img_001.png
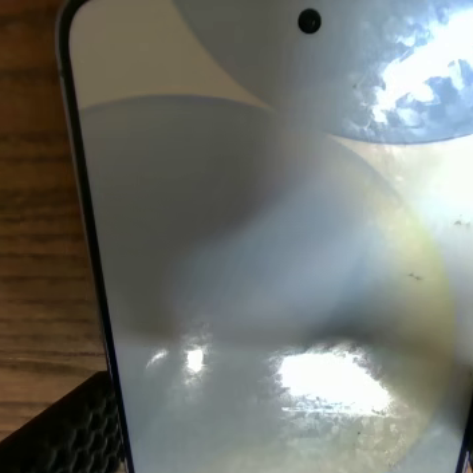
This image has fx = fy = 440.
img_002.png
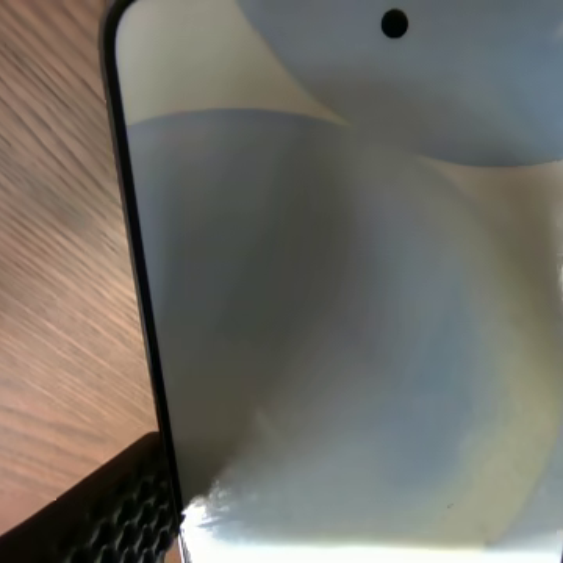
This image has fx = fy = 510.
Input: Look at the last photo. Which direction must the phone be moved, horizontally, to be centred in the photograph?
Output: left
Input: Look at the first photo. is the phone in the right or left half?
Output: right
